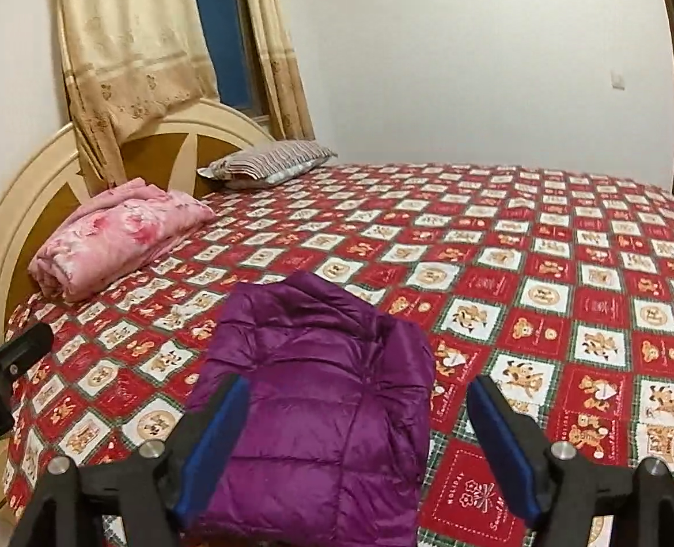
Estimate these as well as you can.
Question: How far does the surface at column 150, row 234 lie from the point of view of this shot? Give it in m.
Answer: 0.880 meters

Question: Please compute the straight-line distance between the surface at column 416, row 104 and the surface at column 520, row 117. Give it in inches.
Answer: 24.2 inches

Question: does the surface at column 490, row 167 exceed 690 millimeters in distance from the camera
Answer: Yep

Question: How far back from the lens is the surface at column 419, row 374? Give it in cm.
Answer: 29.6 centimeters

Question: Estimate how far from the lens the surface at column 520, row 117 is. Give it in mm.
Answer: 1620 millimeters

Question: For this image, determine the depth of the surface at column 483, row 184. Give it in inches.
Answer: 38.6 inches

